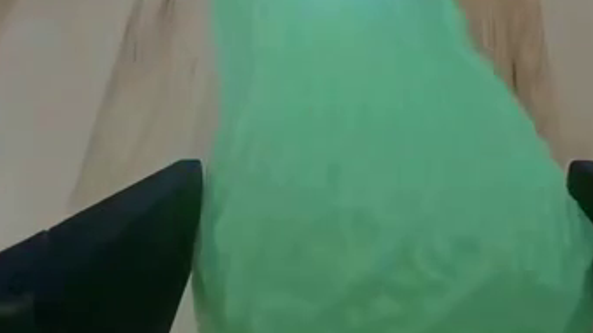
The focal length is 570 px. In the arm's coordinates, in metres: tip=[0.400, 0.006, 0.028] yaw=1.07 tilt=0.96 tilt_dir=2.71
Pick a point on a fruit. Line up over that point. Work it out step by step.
Fruit: pixel (384, 189)
Where the gripper would land: (396, 185)
Error right in the picture ≈ -0.002 m
Error up in the picture ≈ -0.011 m
Picture right, in the arm's axes = (cos(yaw), sin(yaw)) = (cos(1.07), sin(1.07)) = (0.480, 0.877)
Picture up, in the arm's axes = (-sin(yaw), cos(yaw)) = (-0.877, 0.480)
Move = error right × picture right + error up × picture up = -0.002 × (0.480, 0.877) + (-0.011) × (-0.877, 0.480) = (0.009, -0.007) m
New position = tip + move = (0.400, 0.006) + (0.009, -0.007) = (0.409, -0.001) m
Distance to move = √(0.009² + (-0.007)²) = 0.011 m
Lined up before the move (within 0.02 m)? 0.011 < 0.02, so yes
